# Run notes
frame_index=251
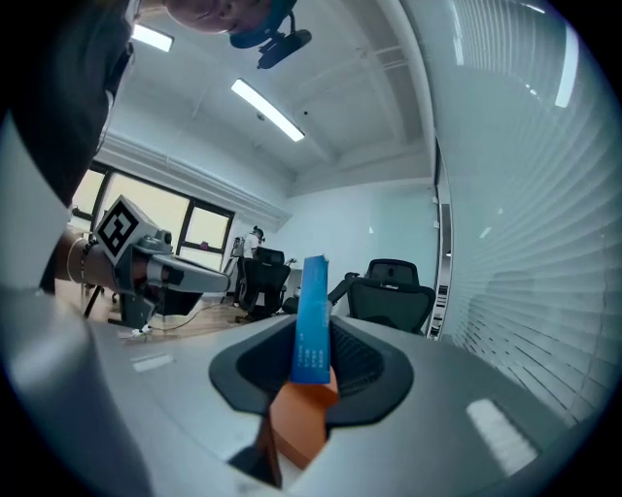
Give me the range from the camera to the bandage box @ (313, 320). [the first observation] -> 0.3 ft
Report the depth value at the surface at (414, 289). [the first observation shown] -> 2.2 ft
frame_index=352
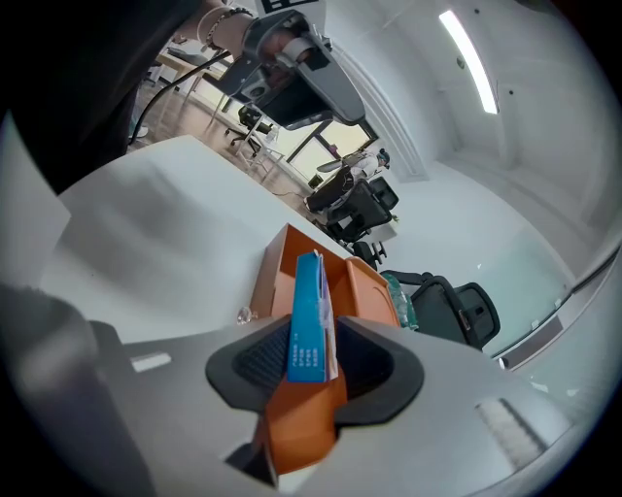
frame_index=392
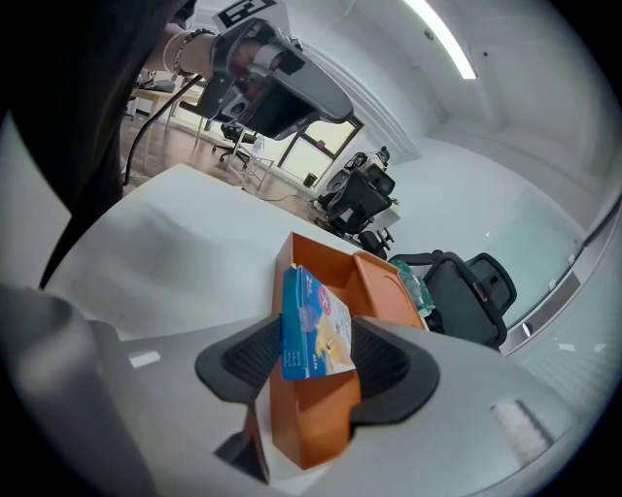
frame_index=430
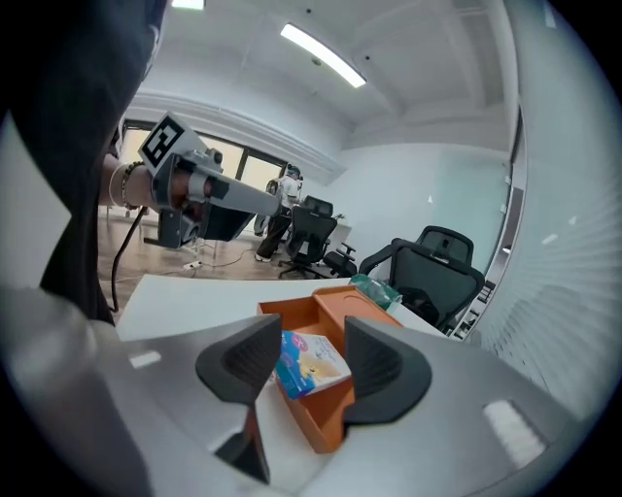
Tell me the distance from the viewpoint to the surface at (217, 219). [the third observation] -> 0.7 ft
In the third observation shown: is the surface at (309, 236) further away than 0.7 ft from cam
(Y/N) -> Y
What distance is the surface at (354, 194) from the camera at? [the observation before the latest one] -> 5.0 ft
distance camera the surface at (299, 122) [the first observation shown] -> 6.9 ft
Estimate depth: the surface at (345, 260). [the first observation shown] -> 7.5 ft
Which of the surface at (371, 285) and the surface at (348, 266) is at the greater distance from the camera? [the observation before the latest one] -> the surface at (348, 266)
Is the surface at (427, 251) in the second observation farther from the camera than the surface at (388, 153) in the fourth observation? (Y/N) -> N
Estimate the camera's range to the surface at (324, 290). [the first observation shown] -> 0.3 ft
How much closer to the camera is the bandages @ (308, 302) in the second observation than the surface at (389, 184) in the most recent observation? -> 6.6 ft
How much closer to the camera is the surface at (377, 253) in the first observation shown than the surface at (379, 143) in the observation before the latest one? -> 1.7 ft
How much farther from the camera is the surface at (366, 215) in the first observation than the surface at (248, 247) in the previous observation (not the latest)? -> 6.6 ft
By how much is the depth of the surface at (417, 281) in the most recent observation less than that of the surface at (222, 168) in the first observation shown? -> 5.6 ft
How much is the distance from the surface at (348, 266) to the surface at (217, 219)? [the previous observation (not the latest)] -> 0.8 ft
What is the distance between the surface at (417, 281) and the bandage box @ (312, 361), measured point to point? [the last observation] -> 2.7 ft
